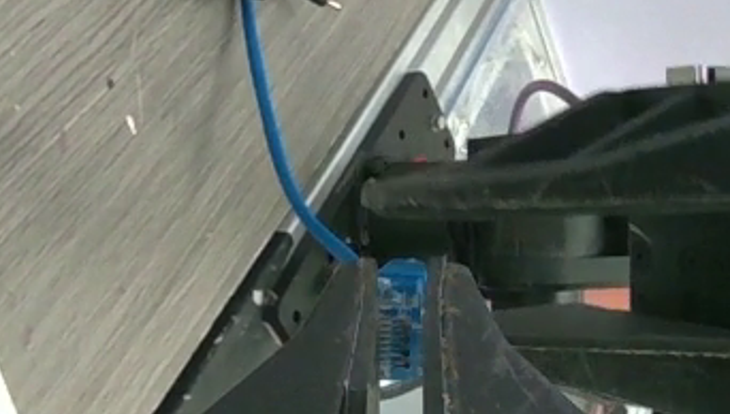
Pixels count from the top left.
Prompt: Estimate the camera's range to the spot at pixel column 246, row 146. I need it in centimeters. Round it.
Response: 44

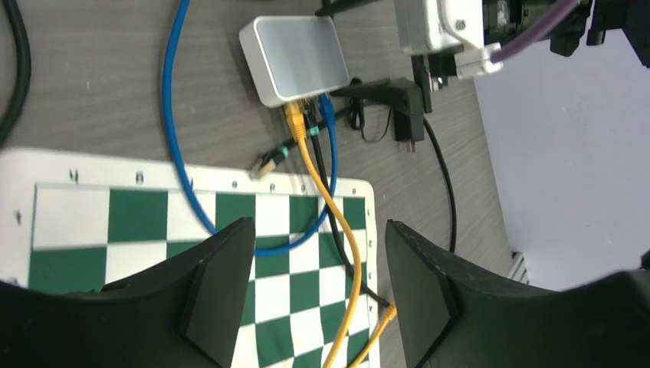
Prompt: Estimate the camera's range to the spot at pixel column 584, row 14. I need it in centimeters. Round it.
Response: 24

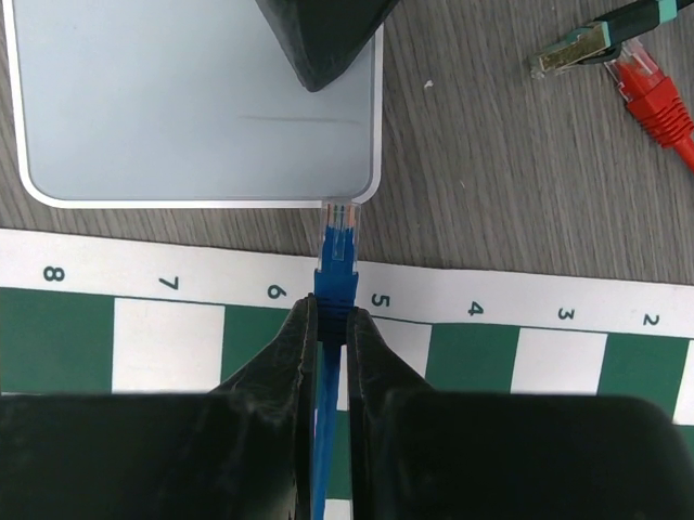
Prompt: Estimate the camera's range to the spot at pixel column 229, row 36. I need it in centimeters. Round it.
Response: 15

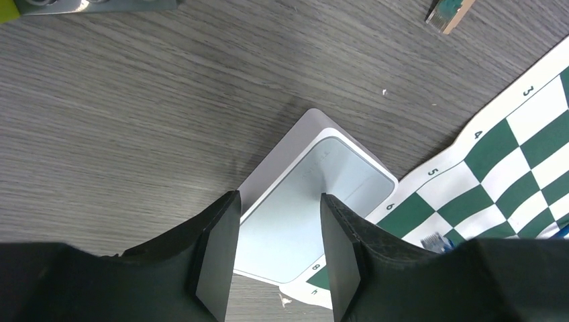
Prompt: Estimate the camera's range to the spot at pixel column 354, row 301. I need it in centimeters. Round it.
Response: 8

